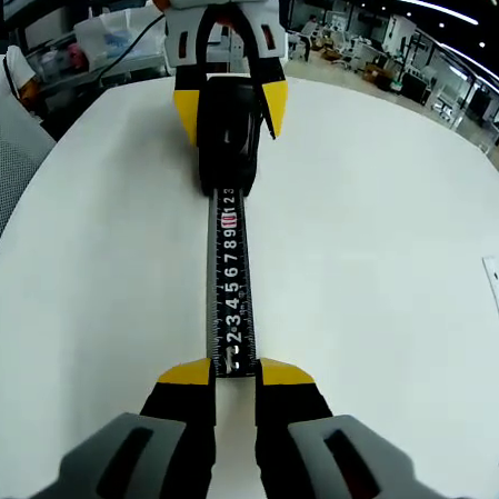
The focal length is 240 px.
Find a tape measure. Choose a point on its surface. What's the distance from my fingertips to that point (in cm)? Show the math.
Where the fingertips would meet: pixel (247, 357), depth ≈ 12.5 cm
Tape measure: pixel (232, 342), depth ≈ 12.1 cm
Forward = object depth - fingertip depth = 12.1 - 12.5 = -0.4 cm
Right of the fingertips ≈ -0.8 cm
Down from the fingertips ≈ -1.1 cm
Distance = √(forward² + right² + down²) = √((-0.4)² + (-0.8)² + (-1.1)²) = 1.4 cm
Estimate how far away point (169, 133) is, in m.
0.243
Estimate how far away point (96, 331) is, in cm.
12.8
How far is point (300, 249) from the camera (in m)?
0.170
